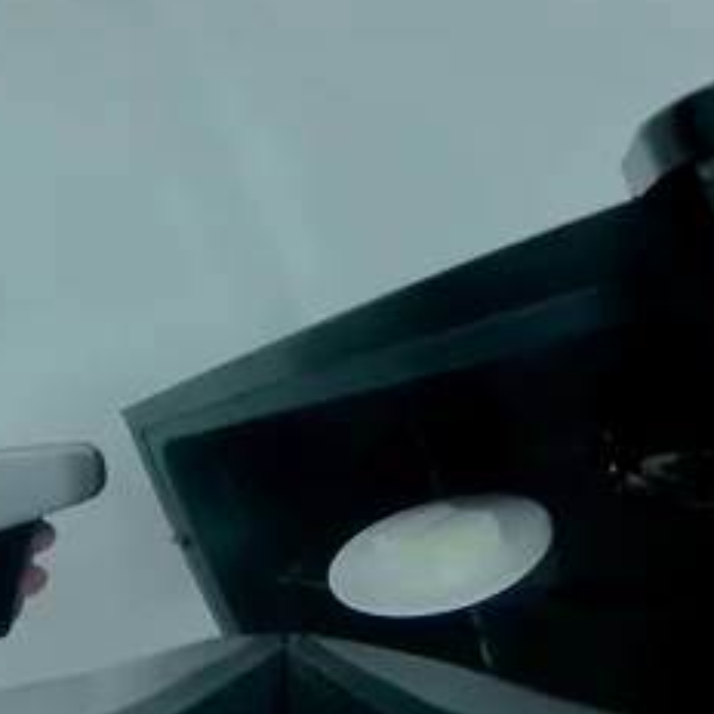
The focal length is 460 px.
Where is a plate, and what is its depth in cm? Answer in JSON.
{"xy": [521, 537], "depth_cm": 26.9}
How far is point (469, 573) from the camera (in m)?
0.263
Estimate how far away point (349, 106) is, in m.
0.626
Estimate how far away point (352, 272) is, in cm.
73.0
